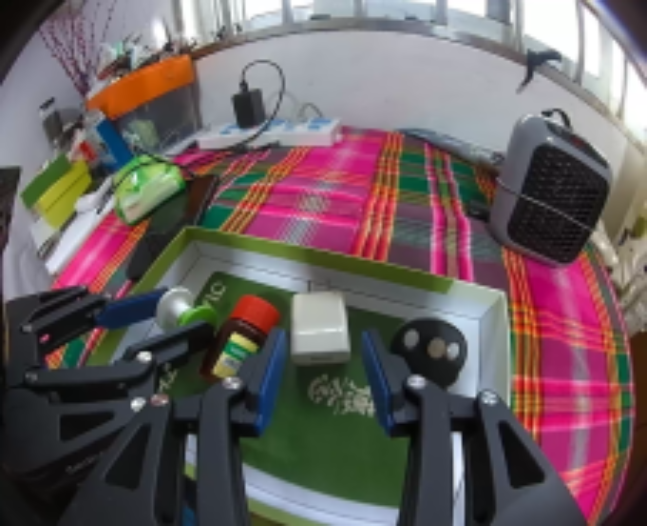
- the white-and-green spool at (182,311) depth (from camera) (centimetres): 13.5
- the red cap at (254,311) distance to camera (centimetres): 13.9
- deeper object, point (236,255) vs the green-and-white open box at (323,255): point (236,255)
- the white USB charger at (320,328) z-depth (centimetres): 13.5
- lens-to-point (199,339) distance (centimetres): 12.1
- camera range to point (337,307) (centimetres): 14.3
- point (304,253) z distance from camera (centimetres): 16.0
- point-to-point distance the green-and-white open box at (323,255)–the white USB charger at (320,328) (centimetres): 4.6
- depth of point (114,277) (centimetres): 20.1
